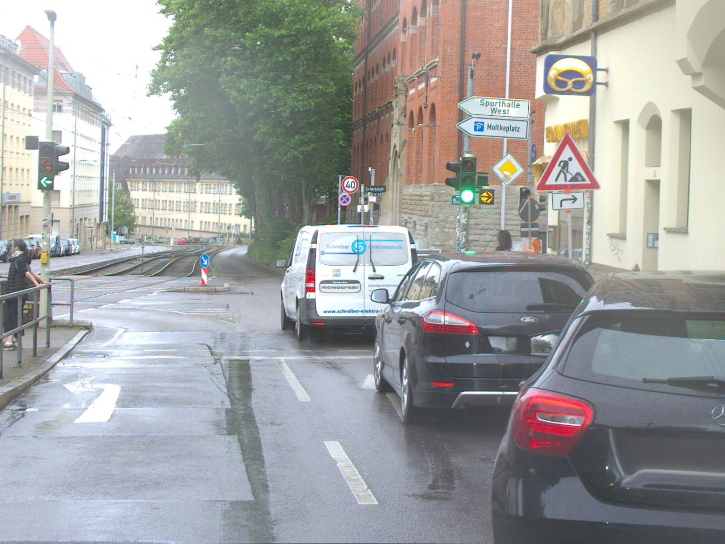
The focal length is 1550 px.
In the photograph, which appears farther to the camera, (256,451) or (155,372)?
(155,372)

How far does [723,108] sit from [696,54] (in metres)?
2.04

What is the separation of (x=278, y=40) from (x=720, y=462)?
71440 millimetres

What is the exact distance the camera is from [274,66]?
75.7m

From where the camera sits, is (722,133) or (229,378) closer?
(229,378)

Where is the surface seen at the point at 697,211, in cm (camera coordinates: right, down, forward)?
(493, -88, 2291)

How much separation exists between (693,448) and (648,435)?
0.17m

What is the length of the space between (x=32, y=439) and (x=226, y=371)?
22.1ft

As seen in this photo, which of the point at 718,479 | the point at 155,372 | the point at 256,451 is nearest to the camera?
the point at 718,479

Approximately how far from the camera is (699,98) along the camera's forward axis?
2220 centimetres

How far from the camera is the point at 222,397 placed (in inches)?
612

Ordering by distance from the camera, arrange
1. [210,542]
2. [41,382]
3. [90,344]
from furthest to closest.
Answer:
[90,344]
[41,382]
[210,542]

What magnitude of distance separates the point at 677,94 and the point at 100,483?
15510 millimetres

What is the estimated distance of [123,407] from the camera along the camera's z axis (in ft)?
47.5

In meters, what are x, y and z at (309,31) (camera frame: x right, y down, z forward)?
(-2.56, -11.56, 74.87)

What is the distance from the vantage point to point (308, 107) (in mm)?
75523

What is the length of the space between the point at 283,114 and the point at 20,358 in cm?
6044

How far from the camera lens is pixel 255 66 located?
249ft

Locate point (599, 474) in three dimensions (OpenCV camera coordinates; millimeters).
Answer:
(860, 731, 5650)

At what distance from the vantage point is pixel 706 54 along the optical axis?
19123mm

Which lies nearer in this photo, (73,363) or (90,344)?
(73,363)

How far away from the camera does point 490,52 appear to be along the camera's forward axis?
2090 inches

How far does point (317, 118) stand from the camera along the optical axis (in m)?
75.8
